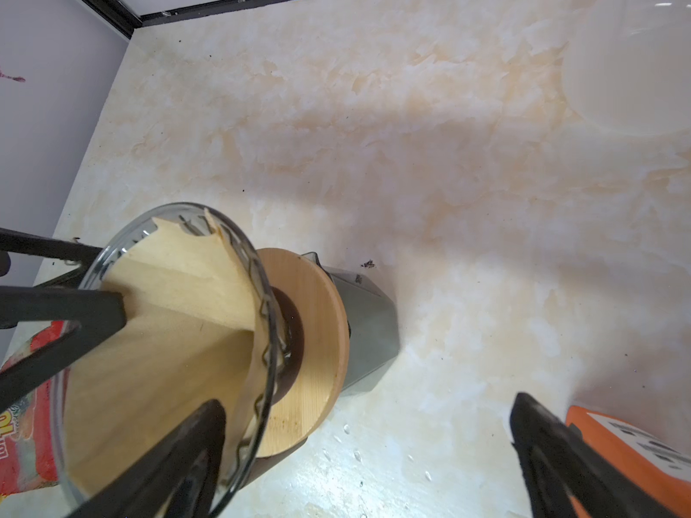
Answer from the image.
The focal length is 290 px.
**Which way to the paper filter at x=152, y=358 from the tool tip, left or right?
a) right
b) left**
b

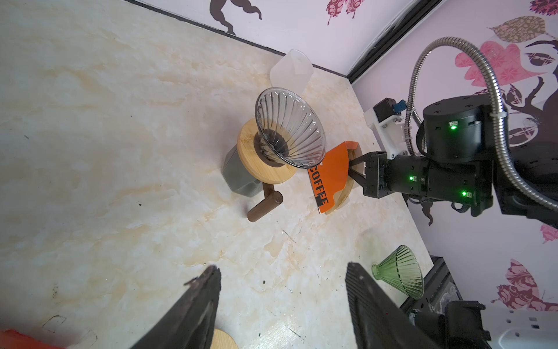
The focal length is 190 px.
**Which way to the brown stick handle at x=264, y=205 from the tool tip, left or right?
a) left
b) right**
a

